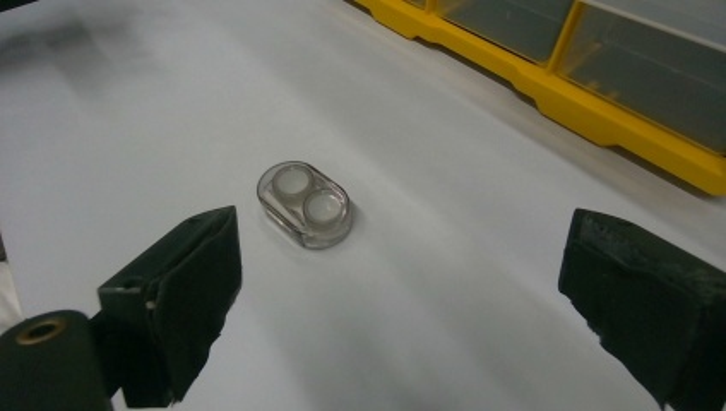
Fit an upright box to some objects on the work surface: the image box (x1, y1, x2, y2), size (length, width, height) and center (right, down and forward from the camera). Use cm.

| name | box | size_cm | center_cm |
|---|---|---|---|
| clear grey plastic case | [257, 161, 353, 248] | [6.1, 4.0, 1.9] | [-3.5, 0.1, 22.8] |

